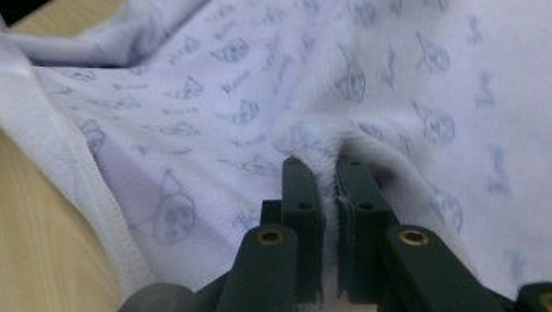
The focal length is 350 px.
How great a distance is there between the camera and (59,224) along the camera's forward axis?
0.24 metres

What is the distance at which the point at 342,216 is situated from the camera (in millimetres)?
87

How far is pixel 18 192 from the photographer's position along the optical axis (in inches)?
10.74

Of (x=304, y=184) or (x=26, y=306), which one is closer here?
(x=304, y=184)

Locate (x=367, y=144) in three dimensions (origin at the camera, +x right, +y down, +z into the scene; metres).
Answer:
(0.036, -0.004, 0.133)

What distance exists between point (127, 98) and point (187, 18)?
0.12 meters

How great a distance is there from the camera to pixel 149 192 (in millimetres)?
166

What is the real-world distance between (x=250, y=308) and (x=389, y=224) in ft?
0.13

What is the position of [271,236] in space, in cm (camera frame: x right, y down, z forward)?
(-0.1, 1.7, 7.3)

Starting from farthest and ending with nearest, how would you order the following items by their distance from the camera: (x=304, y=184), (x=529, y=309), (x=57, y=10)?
(x=57, y=10)
(x=304, y=184)
(x=529, y=309)

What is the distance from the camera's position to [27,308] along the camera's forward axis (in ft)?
0.67

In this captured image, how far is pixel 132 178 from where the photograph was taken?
0.559 feet

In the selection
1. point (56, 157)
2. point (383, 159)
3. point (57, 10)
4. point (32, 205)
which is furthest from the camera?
point (57, 10)

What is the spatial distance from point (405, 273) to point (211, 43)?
27.8cm

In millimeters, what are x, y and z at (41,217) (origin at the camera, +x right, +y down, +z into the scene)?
(-164, 44, 247)

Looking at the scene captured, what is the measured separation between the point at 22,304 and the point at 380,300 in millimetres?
223

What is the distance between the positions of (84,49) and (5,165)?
0.12 m

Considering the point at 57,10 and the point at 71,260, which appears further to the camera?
the point at 57,10

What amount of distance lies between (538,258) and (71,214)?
0.27 metres

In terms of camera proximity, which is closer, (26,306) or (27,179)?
(26,306)

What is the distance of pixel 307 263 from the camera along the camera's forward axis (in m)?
0.08

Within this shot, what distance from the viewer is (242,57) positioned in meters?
0.27

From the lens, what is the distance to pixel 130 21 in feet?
1.09
